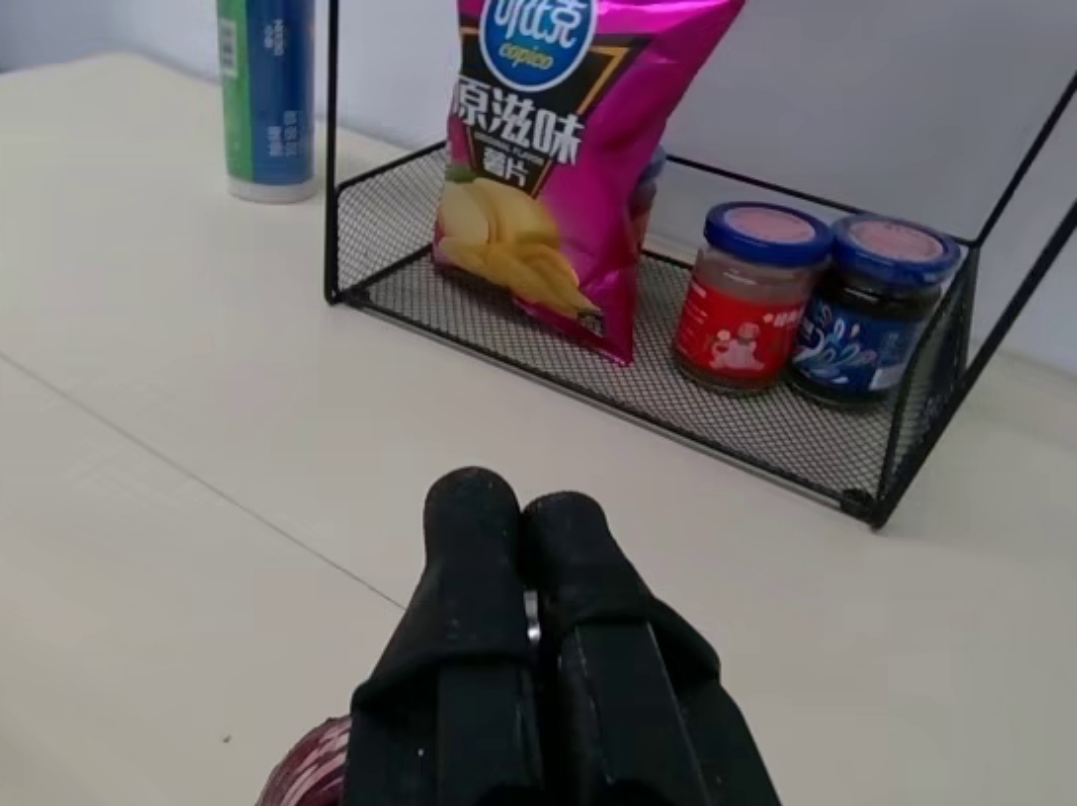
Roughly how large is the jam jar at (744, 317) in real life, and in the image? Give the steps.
True size ≈ 8.9 cm
Opposite edges: (726, 387), (775, 206)
Apparent size = √((775 - 726)² + (387 - 206)²) = 188 px
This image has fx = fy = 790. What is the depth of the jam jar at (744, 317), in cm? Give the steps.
Depth = focal length × true size / apparent size = 790 × 8.9 / 188 = 37.4 cm
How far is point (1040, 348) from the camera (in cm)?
44.5
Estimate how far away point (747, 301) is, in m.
0.36
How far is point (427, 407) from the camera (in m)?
0.36
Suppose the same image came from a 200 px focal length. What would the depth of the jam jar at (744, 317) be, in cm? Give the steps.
Depth = focal length × true size / apparent size = 200 × 8.9 / 188 = 9.5 cm
